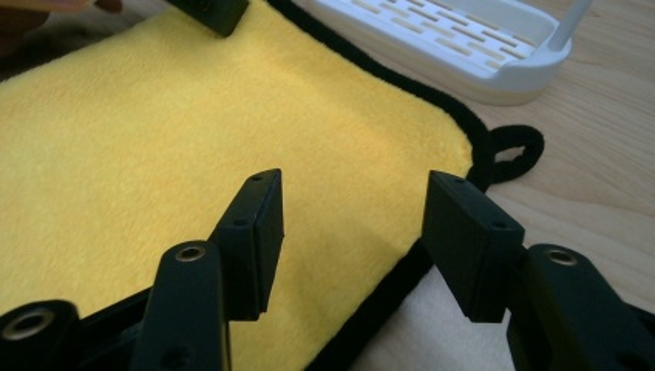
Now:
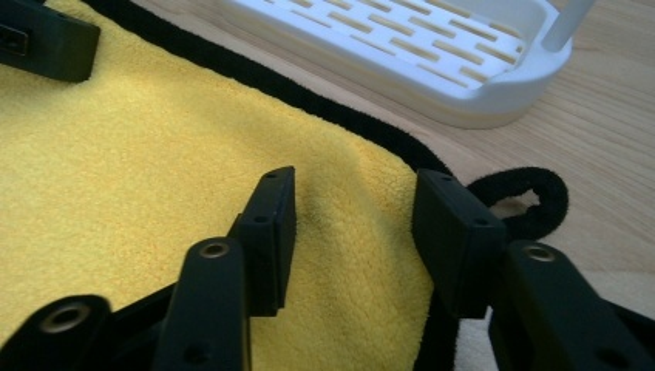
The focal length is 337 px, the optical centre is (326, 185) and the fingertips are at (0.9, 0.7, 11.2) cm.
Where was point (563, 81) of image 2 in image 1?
[568, 82]
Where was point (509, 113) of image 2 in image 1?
[519, 94]
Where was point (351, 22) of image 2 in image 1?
[409, 26]
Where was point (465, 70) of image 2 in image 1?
[490, 63]
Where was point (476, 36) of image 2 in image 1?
[501, 42]
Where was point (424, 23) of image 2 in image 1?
[462, 31]
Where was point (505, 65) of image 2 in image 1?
[519, 60]
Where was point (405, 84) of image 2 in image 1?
[444, 67]
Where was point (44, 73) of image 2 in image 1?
[210, 24]
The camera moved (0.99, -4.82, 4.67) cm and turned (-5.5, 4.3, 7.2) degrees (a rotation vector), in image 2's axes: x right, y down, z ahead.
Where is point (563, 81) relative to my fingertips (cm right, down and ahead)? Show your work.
In image 1: (568, 82)
Lens distortion: small
Corrected for the turn = (568, 82) rotated by (5.5, -4.3, -7.2) degrees = (523, 23)
Disparity in y = 23 − 81 = -58 px
Pixels from centre = 23 − 185 = -162 px
Depth = (focal length × move down − pixels from centre × move ahead) / disparity = (337 × (-4.82) − (-162) × 4.67) / (-58) = (-1624.34 − (-756.54)) / (-58) = -867.8 / (-58) = 15.0 cm
Right of the camera ≈ 10.7 cm
Down from the camera ≈ -4.7 cm
Offset = (right, down, depth) − fingertips = (10.7, -4.7, 15.0) − (0.9, 0.7, 11.2) = (9.8, -5.4, 3.8) cm
Between the fingers? no
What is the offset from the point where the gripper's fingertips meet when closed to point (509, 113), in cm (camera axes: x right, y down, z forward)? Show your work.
In image 1: (519, 94)
Lens distortion: small
Corrected for the turn = (519, 94) rotated by (5.5, -4.3, -7.2) degrees = (478, 40)
Disparity in y = 40 − 113 = -73 px
Pixels from centre = 40 − 185 = -145 px
Depth = (focal length × move down − pixels from centre × move ahead) / disparity = (337 × (-4.82) − (-145) × 4.67) / (-73) = (-1624.34 − (-677.15)) / (-73) = -947.19 / (-73) = 13.0 cm
Right of the camera = (x − centre x) × depth / focal length = (509 − 326) × 13.0 / 337 = 7.1 cm
Down from the camera = (y − centre y) × depth / focal length = (113 − 185) × 13.0 / 337 = -2.8 cm
Offset = (right, down, depth) − fingertips = (7.1, -2.8, 13.0) − (0.9, 0.7, 11.2) = (6.2, -3.5, 1.8) cm
Between the fingers? no
